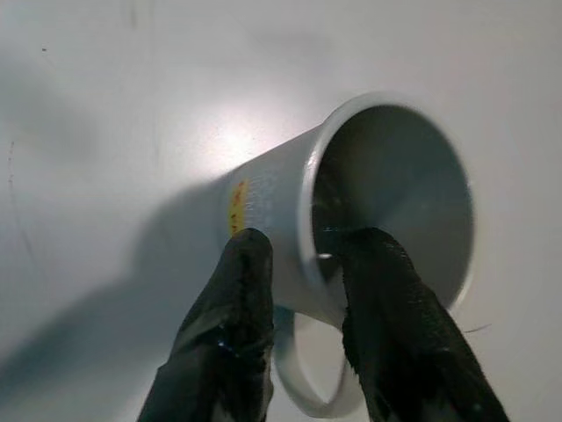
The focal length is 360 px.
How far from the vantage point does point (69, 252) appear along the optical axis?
0.126 metres

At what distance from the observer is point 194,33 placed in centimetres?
15.1

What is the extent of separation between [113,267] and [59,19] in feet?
0.302

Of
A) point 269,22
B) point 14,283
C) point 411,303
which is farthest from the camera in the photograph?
point 269,22

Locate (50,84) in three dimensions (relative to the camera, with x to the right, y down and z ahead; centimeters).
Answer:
(-8.2, -4.4, 12.7)

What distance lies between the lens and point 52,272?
0.405 feet

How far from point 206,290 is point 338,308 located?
0.121ft

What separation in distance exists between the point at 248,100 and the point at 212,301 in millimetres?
115

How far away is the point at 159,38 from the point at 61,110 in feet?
0.157

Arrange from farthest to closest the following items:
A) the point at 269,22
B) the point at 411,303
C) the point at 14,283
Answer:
the point at 269,22 > the point at 14,283 > the point at 411,303

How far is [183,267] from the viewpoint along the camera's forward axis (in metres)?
0.144

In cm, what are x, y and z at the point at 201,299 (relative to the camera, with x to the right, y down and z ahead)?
(-1.6, 1.8, 7.0)

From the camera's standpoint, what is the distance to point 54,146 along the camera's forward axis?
0.126 m

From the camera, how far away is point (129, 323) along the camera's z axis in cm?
13.3

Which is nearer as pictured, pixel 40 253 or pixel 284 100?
pixel 40 253

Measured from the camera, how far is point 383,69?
19.7cm

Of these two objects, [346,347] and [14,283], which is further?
[14,283]

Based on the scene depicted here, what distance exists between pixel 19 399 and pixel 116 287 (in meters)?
0.044

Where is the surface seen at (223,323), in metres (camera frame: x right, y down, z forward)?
(-0.010, 0.021, 0.064)

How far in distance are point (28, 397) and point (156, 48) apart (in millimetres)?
134

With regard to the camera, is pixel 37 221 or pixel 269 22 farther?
pixel 269 22

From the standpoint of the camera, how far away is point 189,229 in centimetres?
14.6

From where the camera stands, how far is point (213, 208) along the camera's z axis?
5.96 inches
